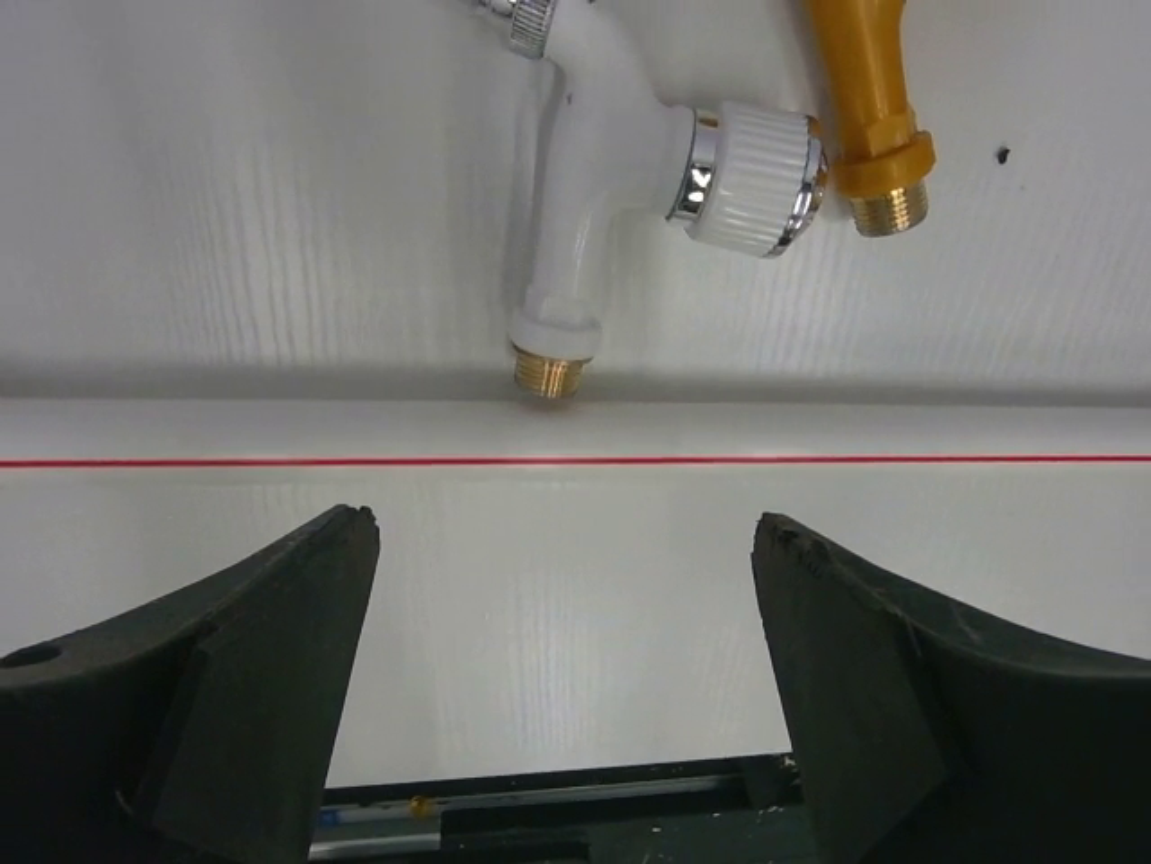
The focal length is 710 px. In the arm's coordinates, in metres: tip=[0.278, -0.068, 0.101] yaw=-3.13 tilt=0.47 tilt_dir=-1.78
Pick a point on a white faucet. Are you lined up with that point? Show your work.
White faucet: at (738, 171)
Going straight down, the gripper lands at: (536, 402)
Gap right in the picture ~ 0.051 m
Gap up in the picture ~ 0.066 m
Picture right, in the arm's axes = (cos(yaw), sin(yaw)) = (cos(-3.13), sin(-3.13)) = (-1.000, -0.012)
Picture up, in the arm's axes = (-sin(yaw), cos(yaw)) = (0.012, -1.000)
Move = gap right * picture right + gap up * picture up = 0.051 * (-1.000, -0.012) + 0.066 * (0.012, -1.000) = (-0.050, -0.067) m
Goal = tip + move = (0.278, -0.068) + (-0.050, -0.067) = (0.228, -0.135) m
Distance to move = sqrt((-0.050)**2 + (-0.067)**2) = 0.084 m
Lined up (within 0.02 m)? 0.084 >= 0.02, so no
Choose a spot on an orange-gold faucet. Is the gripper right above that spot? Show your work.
Orange-gold faucet: at (882, 170)
Going straight down, the gripper lands at: (536, 402)
Gap right in the picture ~ 0.095 m
Gap up in the picture ~ 0.067 m
Picture right, in the arm's axes = (cos(yaw), sin(yaw)) = (cos(-3.13), sin(-3.13)) = (-1.000, -0.012)
Picture up, in the arm's axes = (-sin(yaw), cos(yaw)) = (0.012, -1.000)
Move = gap right * picture right + gap up * picture up = 0.095 * (-1.000, -0.012) + 0.067 * (0.012, -1.000) = (-0.094, -0.068) m
Goal = tip + move = (0.278, -0.068) + (-0.094, -0.068) = (0.184, -0.136) m
Distance to move = sqrt((-0.094)**2 + (-0.068)**2) = 0.116 m
Lined up (within 0.02 m)? 0.116 >= 0.02, so no
